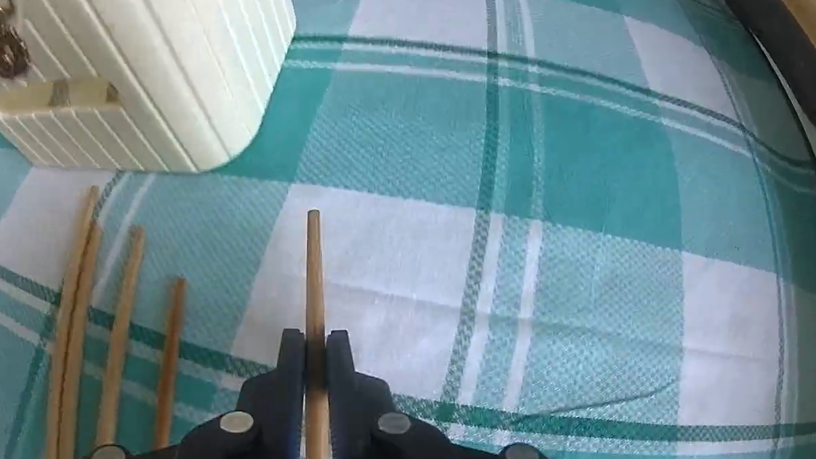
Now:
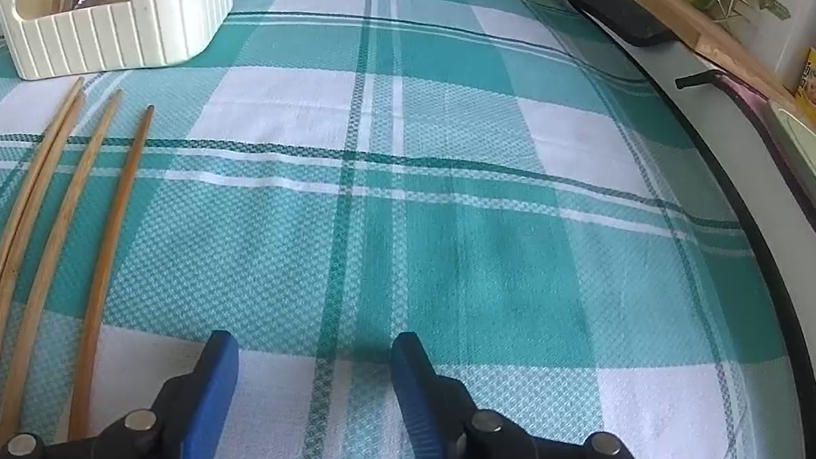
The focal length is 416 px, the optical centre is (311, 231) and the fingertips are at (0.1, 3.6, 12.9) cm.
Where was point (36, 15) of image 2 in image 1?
[14, 110]
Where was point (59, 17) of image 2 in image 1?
[40, 115]
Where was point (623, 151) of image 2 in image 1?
[773, 342]
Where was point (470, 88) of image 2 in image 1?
[630, 240]
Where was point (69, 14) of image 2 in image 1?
[51, 114]
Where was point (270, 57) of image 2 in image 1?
[351, 161]
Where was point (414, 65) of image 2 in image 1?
[562, 189]
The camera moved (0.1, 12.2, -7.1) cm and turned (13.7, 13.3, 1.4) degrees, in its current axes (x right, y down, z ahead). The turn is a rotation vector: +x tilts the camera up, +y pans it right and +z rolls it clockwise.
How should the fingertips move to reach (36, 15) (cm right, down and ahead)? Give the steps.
Match in image 1: (14, 110)
Lens distortion: too large to triangulate
Estimated depth ≈ 20.2 cm
Right of the camera ≈ -18.2 cm
Down from the camera ≈ -14.3 cm
Offset = (right, down, depth) − fingertips = (-18.2, -14.3, 20.2) − (0.1, 3.6, 12.9) = (-18.3, -17.9, 7.3) cm
If I closed now, would that point be between the fingertips? no
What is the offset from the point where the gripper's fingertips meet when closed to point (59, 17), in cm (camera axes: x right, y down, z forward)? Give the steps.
Match in image 1: (40, 115)
Lens distortion: too large to triangulate
Estimated depth ≈ 20.3 cm
Right of the camera ≈ -16.1 cm
Down from the camera ≈ -13.7 cm
Offset = (right, down, depth) − fingertips = (-16.1, -13.7, 20.3) − (0.1, 3.6, 12.9) = (-16.2, -17.3, 7.4) cm
If I closed now, would that point be between the fingertips? no
